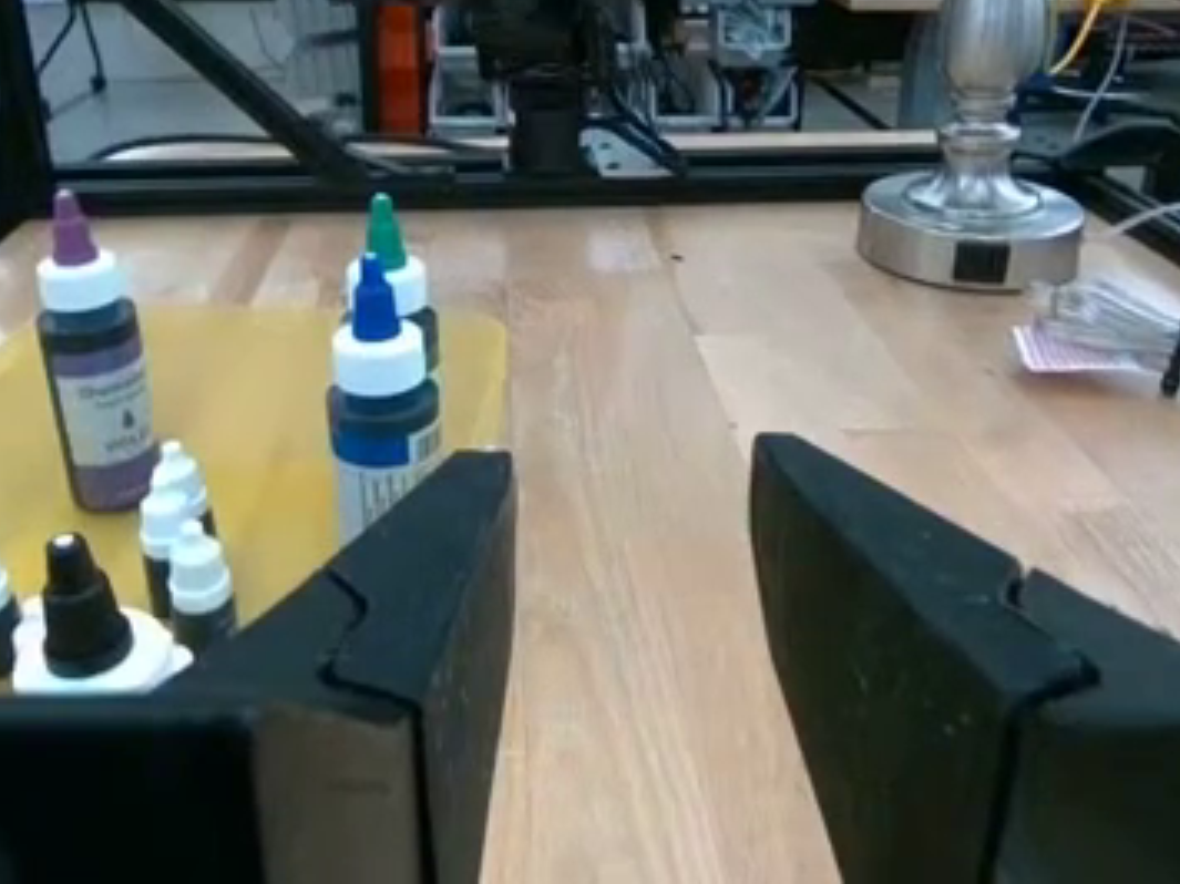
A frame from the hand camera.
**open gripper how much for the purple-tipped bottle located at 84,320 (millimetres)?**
33mm.

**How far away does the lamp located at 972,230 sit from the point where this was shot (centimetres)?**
59.0cm.

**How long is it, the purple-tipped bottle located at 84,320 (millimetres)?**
118mm.

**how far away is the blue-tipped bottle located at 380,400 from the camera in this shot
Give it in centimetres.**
27.9cm.

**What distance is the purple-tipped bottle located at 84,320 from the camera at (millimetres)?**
374mm.

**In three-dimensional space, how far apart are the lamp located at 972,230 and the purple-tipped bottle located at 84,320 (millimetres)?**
455mm.

